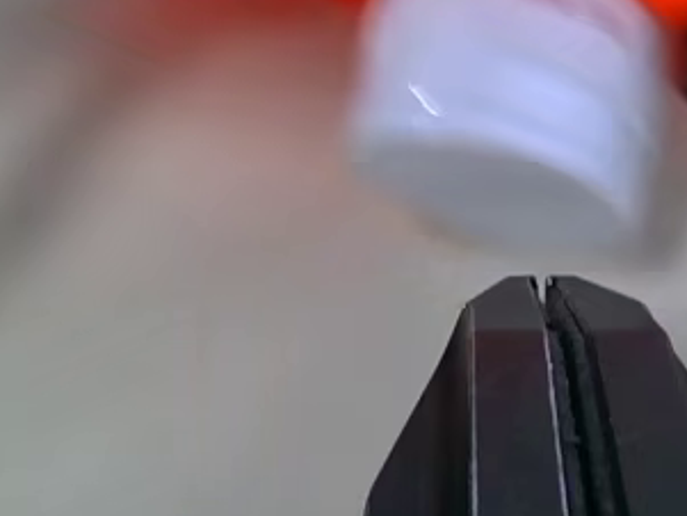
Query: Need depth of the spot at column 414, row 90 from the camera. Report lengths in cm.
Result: 11.3 centimeters.
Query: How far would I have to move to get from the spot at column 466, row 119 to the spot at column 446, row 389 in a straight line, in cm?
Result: 4.5 centimeters.
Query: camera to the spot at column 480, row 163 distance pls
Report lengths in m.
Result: 0.112 meters.
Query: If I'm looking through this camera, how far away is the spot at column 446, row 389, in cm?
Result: 7.4 centimeters.
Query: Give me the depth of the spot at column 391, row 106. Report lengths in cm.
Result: 11.3 centimeters.
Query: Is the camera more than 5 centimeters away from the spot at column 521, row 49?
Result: Yes.
